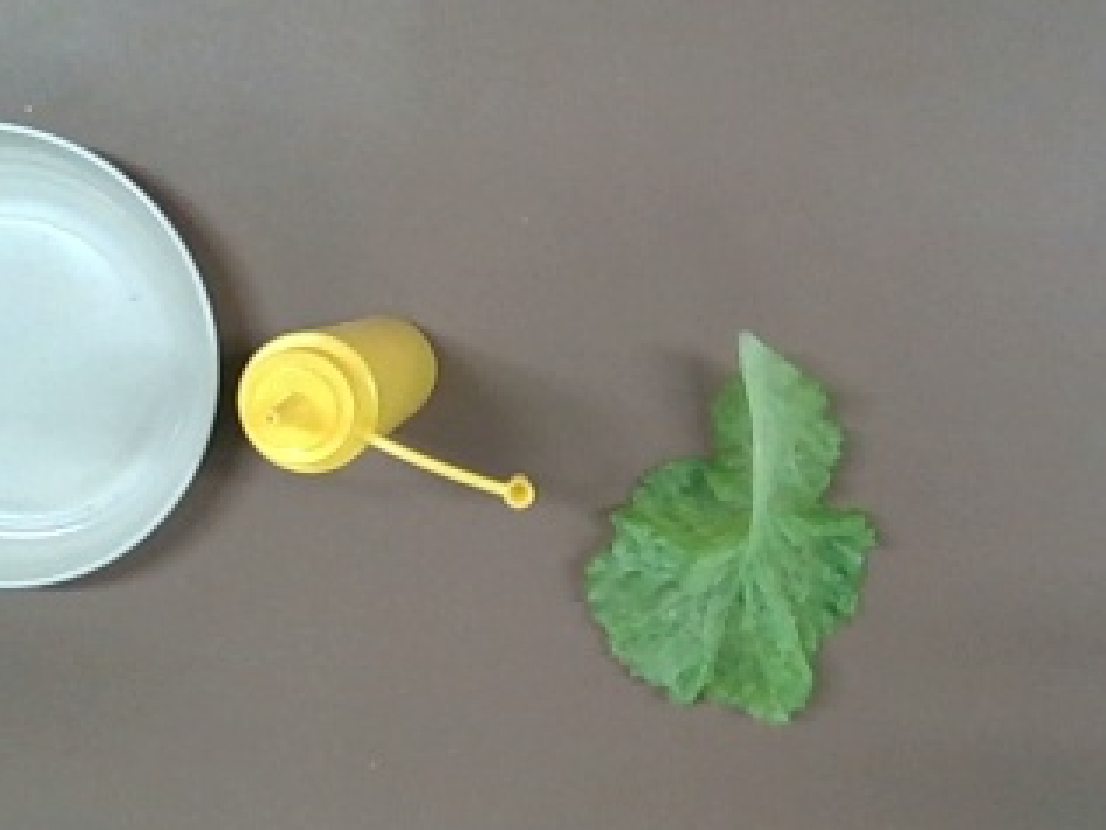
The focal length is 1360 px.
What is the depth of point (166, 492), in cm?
58.0
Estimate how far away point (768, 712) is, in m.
0.599
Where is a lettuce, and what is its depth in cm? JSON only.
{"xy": [736, 558], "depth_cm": 57.7}
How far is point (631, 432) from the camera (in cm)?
59.4
